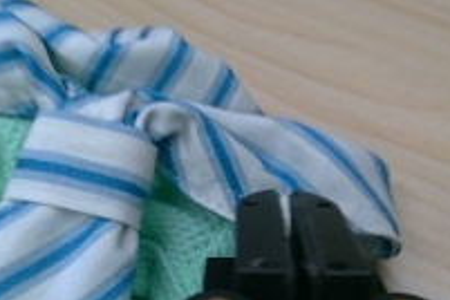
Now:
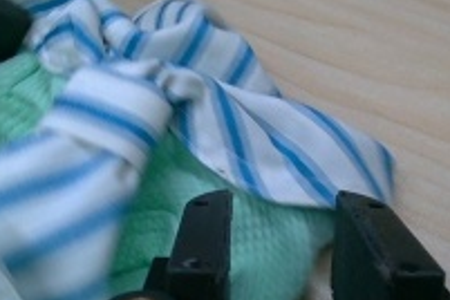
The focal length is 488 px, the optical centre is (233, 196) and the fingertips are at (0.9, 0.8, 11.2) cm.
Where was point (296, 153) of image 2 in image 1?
[291, 176]
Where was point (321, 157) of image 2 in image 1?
[318, 179]
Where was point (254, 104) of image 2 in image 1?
[241, 127]
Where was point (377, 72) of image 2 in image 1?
[375, 92]
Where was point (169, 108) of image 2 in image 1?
[154, 149]
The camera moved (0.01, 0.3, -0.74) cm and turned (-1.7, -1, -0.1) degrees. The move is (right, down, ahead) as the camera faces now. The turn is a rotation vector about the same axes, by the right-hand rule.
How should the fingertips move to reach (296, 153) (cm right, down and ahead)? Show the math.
Match in image 1: (291, 176)
Lens distortion: small, but the shift is too small to rely on once the turn is undone
Estimated depth ≈ 11.3 cm
Right of the camera = (x - centre x) × depth / focal length = (296 - 233) × 11.3 / 488 = 1.5 cm
Down from the camera = (y - centre y) × depth / focal length = (153 - 196) × 11.3 / 488 = -1.0 cm
From the fingertips = (right, down, depth) - fingertips = (1.5, -1.0, 11.3) - (0.9, 0.8, 11.2) = (0.6, -1.8, 0.1) cm
Between the fingers? maybe
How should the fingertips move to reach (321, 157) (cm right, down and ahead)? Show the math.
Match in image 1: (318, 179)
Lens distortion: small, but the shift is too small to rely on once the turn is undone
Estimated depth ≈ 11.4 cm
Right of the camera = (x - centre x) × depth / focal length = (321 - 233) × 11.4 / 488 = 2.1 cm
Down from the camera = (y - centre y) × depth / focal length = (157 - 196) × 11.4 / 488 = -0.9 cm
From the fingertips = (right, down, depth) - fingertips = (2.1, -0.9, 11.4) - (0.9, 0.8, 11.2) = (1.2, -1.7, 0.2) cm
Between the fingers? maybe
